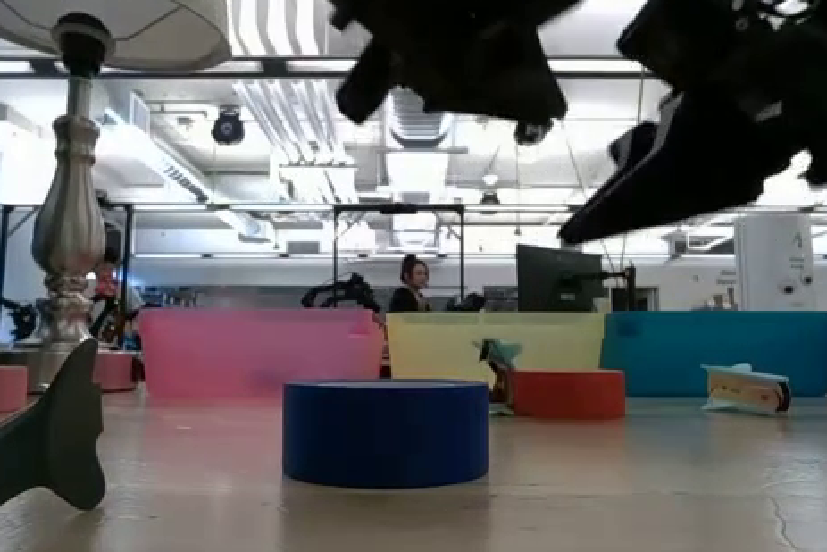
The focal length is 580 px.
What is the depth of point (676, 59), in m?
0.304
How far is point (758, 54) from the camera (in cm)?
21.6
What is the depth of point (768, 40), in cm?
21.4
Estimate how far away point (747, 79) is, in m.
0.274
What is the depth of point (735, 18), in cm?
26.3
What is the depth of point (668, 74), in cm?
32.0
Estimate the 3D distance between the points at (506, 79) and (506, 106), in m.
0.042
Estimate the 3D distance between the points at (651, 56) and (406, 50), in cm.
13.3
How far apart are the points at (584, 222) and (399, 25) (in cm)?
13.7
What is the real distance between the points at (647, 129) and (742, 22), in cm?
9.7
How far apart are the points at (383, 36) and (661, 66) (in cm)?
15.3
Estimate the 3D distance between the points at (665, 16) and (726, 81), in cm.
4.2
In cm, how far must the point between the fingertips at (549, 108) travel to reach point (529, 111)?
1.3
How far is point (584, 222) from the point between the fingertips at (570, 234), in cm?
2.0
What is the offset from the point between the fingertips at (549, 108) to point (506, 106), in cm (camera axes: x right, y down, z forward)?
-2.9, 0.2, -0.9
